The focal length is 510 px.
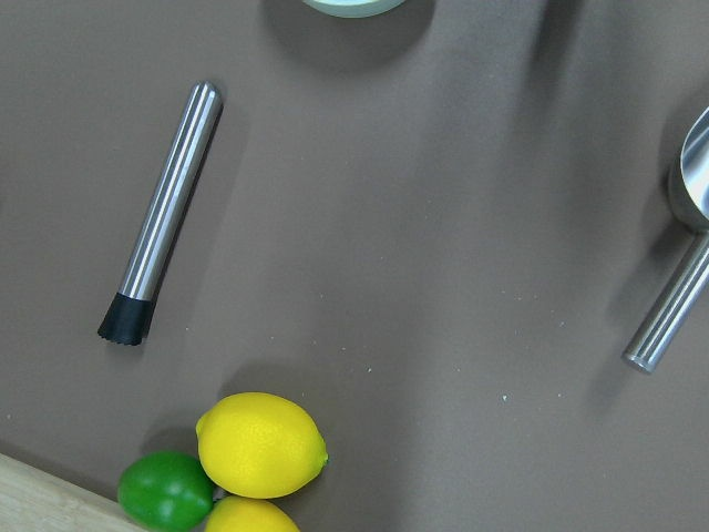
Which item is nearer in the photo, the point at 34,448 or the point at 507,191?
the point at 507,191

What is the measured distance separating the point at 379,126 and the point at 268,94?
91 mm

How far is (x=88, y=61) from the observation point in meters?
0.42

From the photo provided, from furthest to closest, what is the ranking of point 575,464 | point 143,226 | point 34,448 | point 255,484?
point 34,448
point 143,226
point 575,464
point 255,484

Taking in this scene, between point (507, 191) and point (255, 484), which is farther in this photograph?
point (507, 191)

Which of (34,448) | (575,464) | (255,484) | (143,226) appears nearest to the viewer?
(255,484)

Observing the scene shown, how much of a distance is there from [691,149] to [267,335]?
1.025ft

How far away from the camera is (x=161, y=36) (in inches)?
16.27

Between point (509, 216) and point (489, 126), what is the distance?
0.221 ft

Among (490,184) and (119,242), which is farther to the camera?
(119,242)

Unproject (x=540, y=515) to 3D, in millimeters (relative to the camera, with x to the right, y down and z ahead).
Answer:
(129, 176, 357)

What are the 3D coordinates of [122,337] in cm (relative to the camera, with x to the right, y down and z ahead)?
(-17.4, 5.4, 38.1)

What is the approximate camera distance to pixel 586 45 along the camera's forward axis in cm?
36.6

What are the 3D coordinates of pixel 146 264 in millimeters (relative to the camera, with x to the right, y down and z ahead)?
(-157, 0, 384)

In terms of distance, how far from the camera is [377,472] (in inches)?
14.73

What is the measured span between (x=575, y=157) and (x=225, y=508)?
1.132 ft

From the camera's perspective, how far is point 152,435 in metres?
0.40

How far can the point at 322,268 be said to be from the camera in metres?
0.39

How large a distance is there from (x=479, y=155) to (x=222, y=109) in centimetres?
20.2

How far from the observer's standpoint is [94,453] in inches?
15.97

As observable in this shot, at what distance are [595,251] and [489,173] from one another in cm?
9.2

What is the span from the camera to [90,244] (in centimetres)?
41.4

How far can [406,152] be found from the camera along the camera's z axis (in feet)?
1.25
